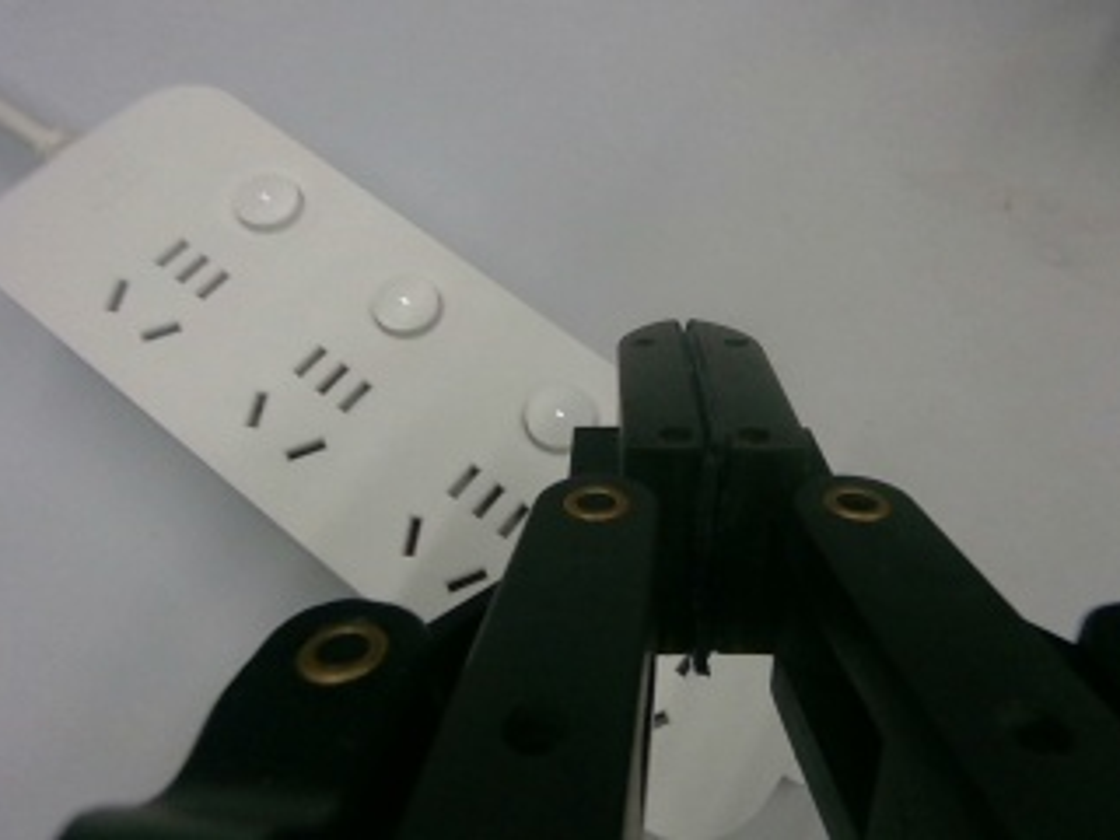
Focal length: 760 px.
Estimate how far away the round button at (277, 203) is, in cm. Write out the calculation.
True size ≈ 1.5 cm
Edges: (232, 203), (302, 203)
Size in the image = 302 − 232 = 70 px
Distance from the camera = focal length × true size / size in the image = 760 × 1.5 / 70 = 16.3 cm
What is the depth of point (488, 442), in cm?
15.4
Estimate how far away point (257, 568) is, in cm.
17.1
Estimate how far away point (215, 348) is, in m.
0.157
